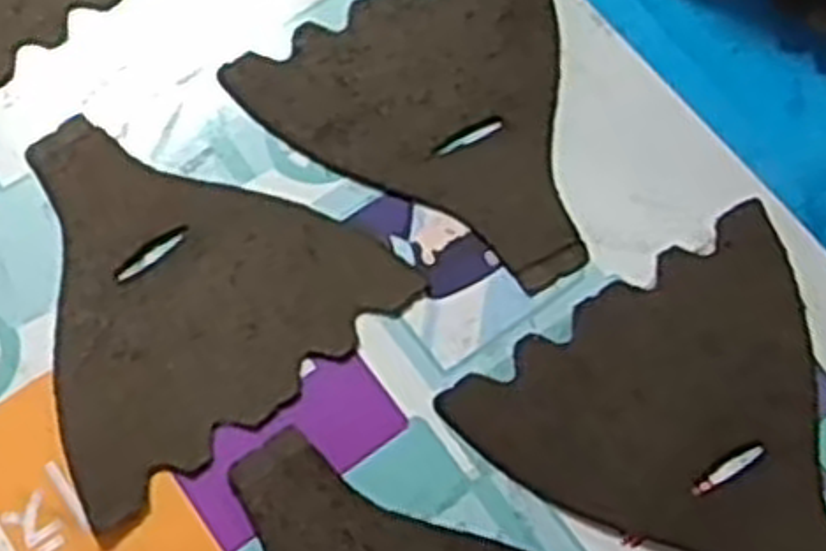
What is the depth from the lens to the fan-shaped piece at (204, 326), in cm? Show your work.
Edge pixels: (95, 127), (98, 533)
True size across the line of sight ≈ 14.1 cm
Size in the image = √((98 − 95)² + (533 − 127)²) = 406 px
Focal length ≈ 1180 px
Distance from the camera = focal length × true size / size in the image = 1180 × 14.1 / 406 = 41.0 cm
